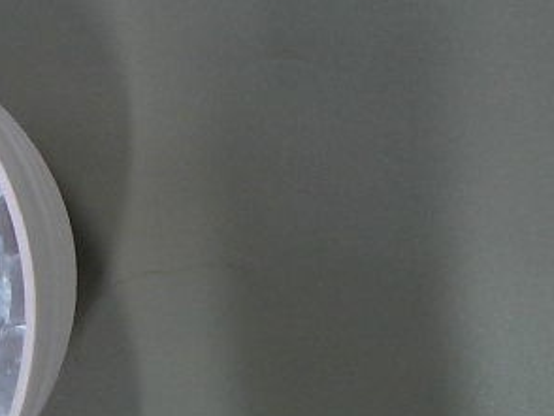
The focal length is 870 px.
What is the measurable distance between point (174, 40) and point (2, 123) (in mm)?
84

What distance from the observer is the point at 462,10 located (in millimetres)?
334

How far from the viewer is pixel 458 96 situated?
33.8 centimetres

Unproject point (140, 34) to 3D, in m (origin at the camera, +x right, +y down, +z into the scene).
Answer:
(-0.057, -0.073, 0.369)

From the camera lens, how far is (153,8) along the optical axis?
367mm

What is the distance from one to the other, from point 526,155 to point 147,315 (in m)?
0.172

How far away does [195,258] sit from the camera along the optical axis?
1.222 ft

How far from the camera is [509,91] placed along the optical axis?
0.333 meters

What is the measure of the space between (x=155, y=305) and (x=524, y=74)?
0.181 metres

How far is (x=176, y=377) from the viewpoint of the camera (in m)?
0.380

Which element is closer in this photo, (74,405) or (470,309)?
(470,309)

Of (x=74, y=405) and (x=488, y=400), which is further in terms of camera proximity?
(x=74, y=405)

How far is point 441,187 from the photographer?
34.3 cm

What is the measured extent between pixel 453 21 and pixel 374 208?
0.081 metres

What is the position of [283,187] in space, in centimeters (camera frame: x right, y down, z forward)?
(0.3, -0.9, 36.0)

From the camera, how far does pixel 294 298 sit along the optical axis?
36.3cm

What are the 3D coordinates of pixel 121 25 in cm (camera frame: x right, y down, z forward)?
(-6.5, -7.7, 37.1)

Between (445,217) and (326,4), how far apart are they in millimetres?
98

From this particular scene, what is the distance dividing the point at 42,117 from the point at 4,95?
20 millimetres

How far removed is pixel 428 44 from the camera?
1.113 ft
